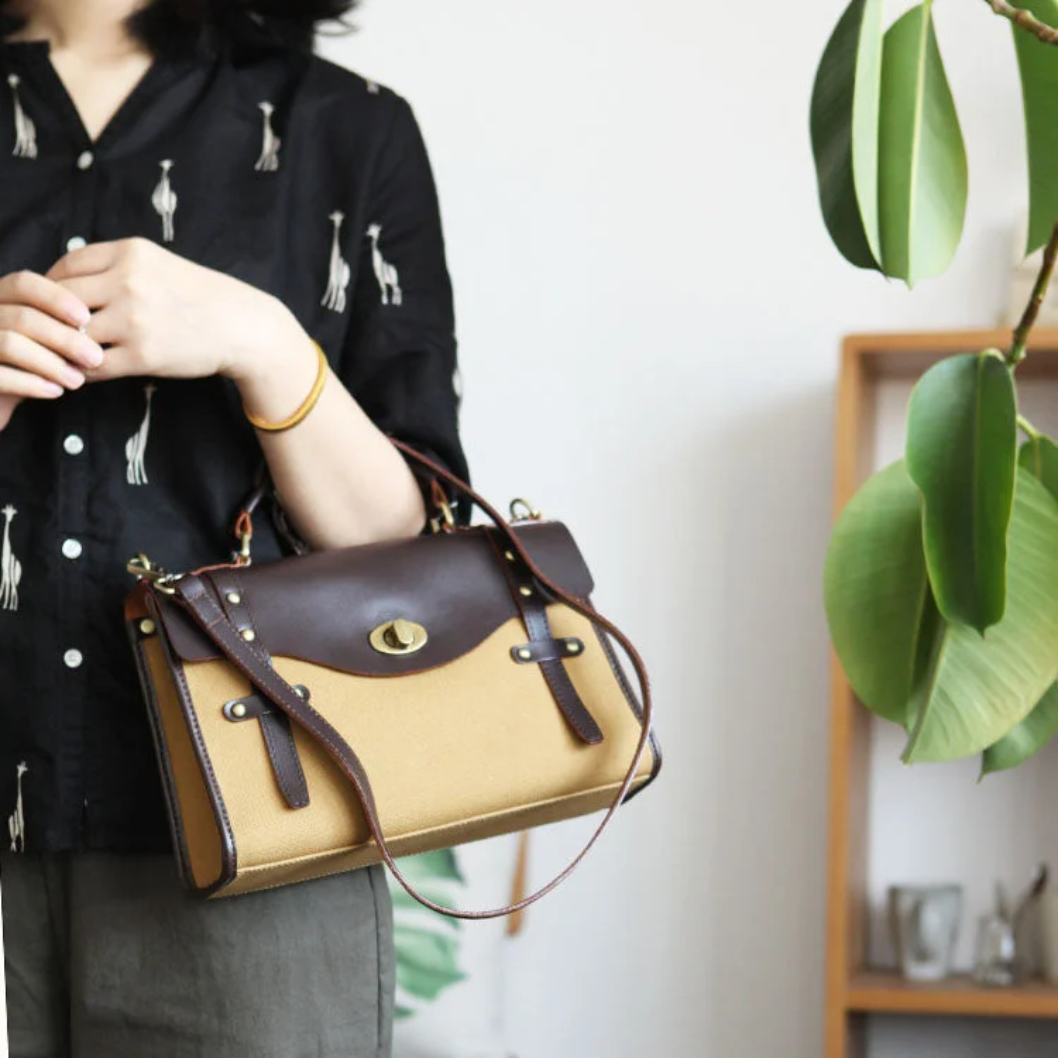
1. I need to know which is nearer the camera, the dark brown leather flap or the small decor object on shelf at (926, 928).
dark brown leather flap
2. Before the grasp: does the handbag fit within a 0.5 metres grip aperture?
yes
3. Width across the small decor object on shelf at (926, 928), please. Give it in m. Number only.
0.07
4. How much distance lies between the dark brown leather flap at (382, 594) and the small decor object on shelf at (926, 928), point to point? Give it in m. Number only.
1.10
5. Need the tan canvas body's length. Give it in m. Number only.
0.28
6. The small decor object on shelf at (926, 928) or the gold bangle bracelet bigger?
small decor object on shelf
